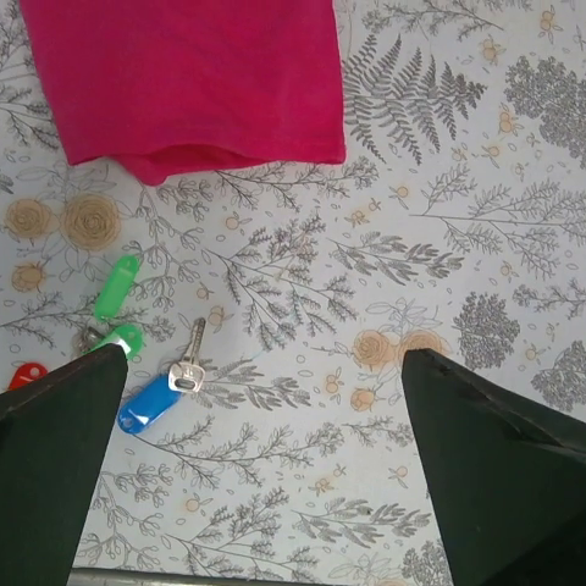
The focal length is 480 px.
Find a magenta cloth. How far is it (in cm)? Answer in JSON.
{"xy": [164, 86], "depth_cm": 30.3}
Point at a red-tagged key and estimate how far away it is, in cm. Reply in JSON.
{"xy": [28, 369], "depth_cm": 31.4}
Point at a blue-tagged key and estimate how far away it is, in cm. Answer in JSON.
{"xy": [186, 377], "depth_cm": 33.3}
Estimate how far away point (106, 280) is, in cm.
32.6
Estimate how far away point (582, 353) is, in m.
0.396
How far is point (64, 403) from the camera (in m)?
0.106
